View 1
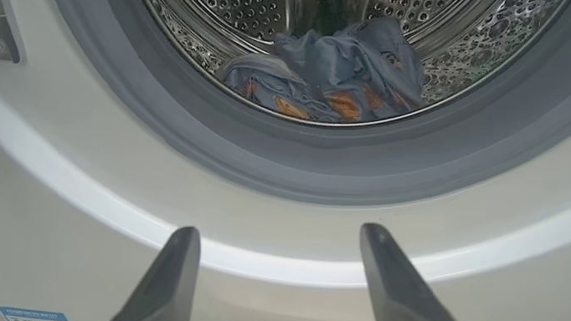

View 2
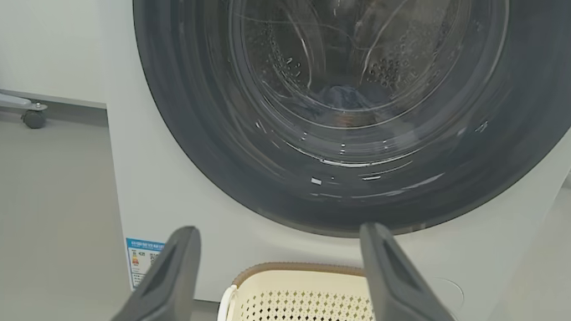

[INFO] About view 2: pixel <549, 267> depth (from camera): 82.6 cm
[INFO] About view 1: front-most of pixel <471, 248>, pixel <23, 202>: Pixel <23, 202>
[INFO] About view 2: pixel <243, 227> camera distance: 55.6 cm
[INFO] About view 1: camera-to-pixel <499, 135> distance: 25.4 cm
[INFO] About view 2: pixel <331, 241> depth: 56.9 cm
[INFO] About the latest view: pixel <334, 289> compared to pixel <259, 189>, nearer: Pixel <259, 189>
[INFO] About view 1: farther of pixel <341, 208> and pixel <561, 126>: Pixel <341, 208>
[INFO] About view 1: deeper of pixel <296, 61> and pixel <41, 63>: Pixel <296, 61>
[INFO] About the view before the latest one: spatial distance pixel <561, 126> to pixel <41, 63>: 28.8 cm
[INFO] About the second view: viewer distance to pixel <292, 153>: 46.2 cm
